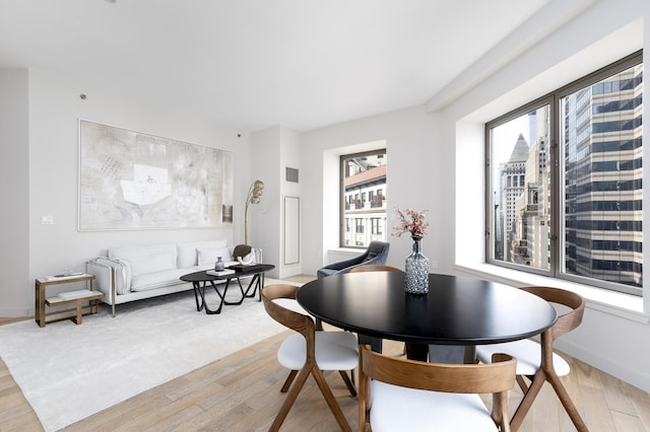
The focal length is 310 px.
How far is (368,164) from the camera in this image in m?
6.44

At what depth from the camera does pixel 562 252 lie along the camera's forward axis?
3303 mm

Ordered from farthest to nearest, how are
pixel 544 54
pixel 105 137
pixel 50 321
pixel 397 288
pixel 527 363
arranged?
pixel 105 137
pixel 50 321
pixel 544 54
pixel 397 288
pixel 527 363

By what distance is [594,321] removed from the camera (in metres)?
2.52

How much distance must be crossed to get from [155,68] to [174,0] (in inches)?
56.0

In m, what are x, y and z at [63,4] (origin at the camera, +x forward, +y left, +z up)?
(2.62, 2.24, 1.82)

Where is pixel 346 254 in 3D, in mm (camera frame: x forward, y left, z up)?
(5957, -425, -741)

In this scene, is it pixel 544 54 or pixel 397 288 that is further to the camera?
pixel 544 54

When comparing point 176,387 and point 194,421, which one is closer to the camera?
point 194,421

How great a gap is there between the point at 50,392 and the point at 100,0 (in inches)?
121

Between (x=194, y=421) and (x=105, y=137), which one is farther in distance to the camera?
(x=105, y=137)

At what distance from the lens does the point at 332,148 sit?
6.13 metres

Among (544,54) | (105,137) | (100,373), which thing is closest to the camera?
(100,373)

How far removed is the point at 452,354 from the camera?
1.75m

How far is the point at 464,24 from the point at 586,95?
1.43 metres

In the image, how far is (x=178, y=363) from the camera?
2580 millimetres

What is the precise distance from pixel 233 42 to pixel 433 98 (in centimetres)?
299

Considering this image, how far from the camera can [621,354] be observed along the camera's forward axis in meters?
2.31

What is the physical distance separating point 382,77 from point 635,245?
3143 millimetres

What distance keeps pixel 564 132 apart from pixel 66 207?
20.1 feet

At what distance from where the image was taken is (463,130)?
177 inches

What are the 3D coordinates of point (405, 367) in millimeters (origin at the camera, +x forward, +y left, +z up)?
(1005, -265, -499)

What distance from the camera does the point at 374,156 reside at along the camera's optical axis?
6.30 meters
